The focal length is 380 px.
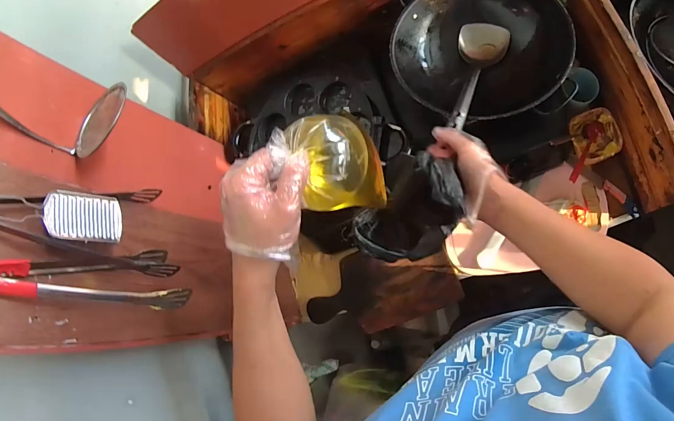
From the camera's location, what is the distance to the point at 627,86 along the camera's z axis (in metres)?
0.45

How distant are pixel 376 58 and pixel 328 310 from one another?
561 mm

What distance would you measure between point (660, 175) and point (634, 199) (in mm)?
153

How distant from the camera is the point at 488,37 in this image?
602 millimetres

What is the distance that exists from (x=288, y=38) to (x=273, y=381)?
633mm

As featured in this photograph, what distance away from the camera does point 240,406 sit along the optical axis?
15.05 inches

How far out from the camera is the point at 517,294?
0.58 m

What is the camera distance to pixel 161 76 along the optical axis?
77.2cm

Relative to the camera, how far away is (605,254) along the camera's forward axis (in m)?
0.32

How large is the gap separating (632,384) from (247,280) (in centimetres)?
34.1

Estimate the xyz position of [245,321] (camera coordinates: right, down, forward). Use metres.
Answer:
(-0.097, 0.111, 0.363)

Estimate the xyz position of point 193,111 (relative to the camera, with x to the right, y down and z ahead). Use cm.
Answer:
(-32.1, -20.5, 75.4)

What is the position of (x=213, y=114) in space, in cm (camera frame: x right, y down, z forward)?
(-29.8, -21.6, 82.4)

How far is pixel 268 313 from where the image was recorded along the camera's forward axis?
36.8cm

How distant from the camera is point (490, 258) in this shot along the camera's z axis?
683 millimetres

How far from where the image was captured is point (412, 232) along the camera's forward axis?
0.49m
